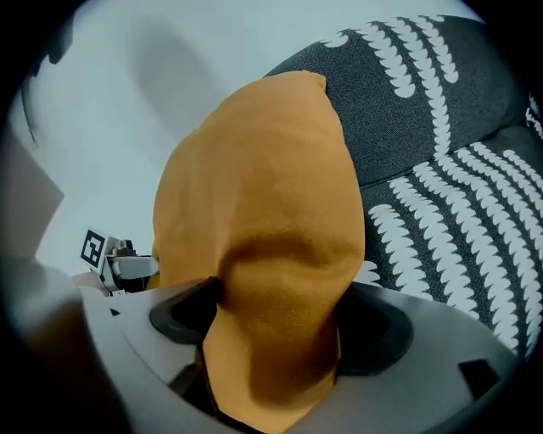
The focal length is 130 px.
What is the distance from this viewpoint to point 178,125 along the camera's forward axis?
0.926 feet

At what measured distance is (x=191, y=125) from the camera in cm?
28.4

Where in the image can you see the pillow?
(272, 195)
